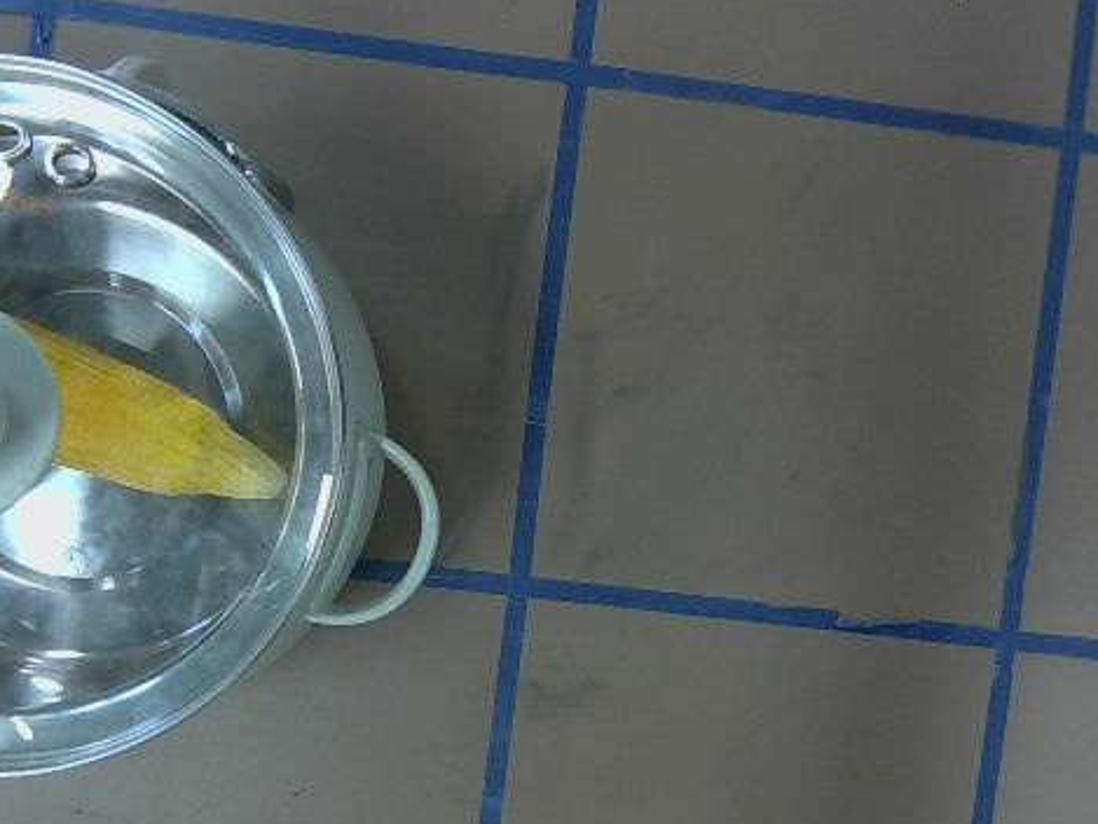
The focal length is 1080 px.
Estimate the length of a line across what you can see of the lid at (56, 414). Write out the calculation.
Actual span ≈ 23.5 cm
Endpoints: (56, 64), (56, 766)
Apparent span = 766 - 64 = 702 px
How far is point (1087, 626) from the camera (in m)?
0.525
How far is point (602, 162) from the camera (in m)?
0.502
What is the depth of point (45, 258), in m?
0.428
